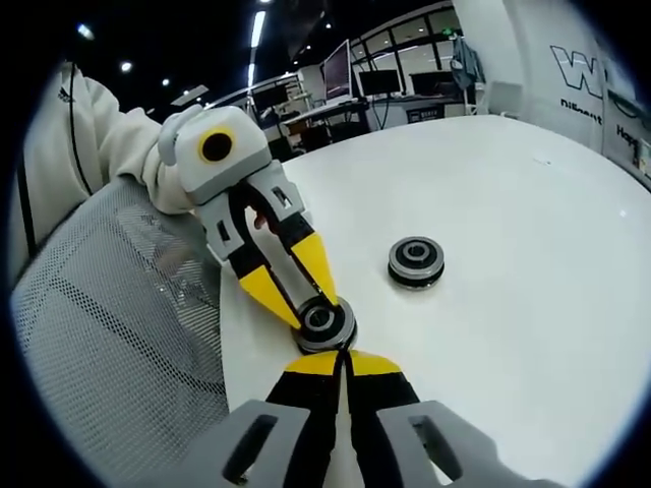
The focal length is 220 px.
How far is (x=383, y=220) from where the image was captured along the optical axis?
0.741ft

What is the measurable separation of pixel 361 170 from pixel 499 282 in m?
0.290

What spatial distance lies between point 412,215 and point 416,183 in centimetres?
8.2

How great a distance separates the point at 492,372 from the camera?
0.282ft

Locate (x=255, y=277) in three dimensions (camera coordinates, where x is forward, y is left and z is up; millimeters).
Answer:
(131, 51, -17)

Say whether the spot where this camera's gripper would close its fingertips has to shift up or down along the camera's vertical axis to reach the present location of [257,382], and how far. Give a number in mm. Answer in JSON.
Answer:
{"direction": "down", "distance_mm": 30}

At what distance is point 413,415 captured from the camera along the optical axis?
4.7cm

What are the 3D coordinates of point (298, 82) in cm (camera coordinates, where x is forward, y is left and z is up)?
(427.5, 95.1, 431.9)

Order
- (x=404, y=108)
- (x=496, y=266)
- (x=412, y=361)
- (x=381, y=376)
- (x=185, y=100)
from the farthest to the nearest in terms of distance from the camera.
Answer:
(x=185, y=100) > (x=404, y=108) > (x=496, y=266) > (x=412, y=361) > (x=381, y=376)

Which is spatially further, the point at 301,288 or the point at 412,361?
the point at 301,288

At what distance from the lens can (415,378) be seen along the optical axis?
0.102 meters

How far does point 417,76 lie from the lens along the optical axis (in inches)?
96.40

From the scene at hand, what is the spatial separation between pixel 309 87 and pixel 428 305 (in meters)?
6.010

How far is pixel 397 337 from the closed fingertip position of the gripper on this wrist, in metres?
0.036

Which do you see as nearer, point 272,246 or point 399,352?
point 399,352

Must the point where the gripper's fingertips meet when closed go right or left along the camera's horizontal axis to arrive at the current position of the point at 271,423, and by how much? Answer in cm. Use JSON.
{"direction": "left", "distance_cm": 2.3}

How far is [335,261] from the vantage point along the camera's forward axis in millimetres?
196

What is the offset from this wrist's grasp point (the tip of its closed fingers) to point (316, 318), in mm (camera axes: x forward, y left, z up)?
(6, 16, 18)

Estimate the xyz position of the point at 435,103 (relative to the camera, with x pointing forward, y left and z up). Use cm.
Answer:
(164.6, -102.3, 149.9)

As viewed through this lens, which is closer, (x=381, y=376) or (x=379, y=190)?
(x=381, y=376)

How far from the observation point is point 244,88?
417.9 cm

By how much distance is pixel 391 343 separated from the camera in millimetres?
125

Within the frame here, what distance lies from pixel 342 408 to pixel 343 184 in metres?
0.297

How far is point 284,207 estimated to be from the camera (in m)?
0.152

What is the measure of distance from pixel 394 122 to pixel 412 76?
195.3cm

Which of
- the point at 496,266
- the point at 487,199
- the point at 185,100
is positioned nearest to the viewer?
the point at 496,266

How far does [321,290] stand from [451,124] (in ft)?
2.342
